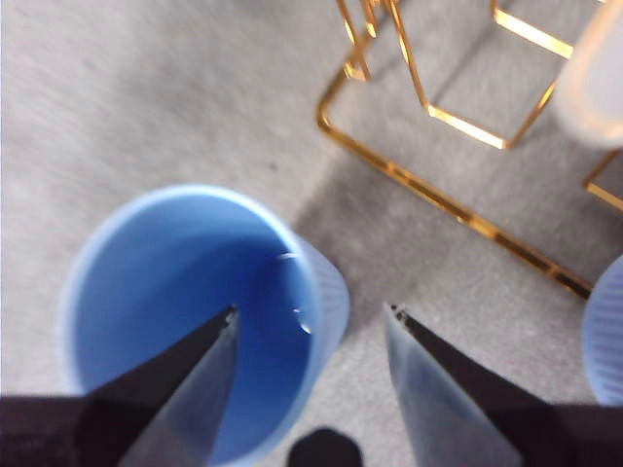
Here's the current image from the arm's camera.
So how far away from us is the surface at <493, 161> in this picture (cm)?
In camera coordinates, the surface at <493, 161> has a depth of 21.1 cm.
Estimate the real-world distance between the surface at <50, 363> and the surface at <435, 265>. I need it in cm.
Between the surface at <50, 363> and the surface at <435, 265>, the distance is 23.2 cm.
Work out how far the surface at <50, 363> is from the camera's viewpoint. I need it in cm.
The surface at <50, 363> is at a depth of 26.4 cm.
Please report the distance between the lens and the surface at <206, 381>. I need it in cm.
Seen from the camera, the surface at <206, 381> lies at a depth of 8.5 cm.
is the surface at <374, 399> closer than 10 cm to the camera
no
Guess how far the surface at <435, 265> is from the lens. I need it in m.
Along the camera's viewing axis, the surface at <435, 265> is 0.213 m out.
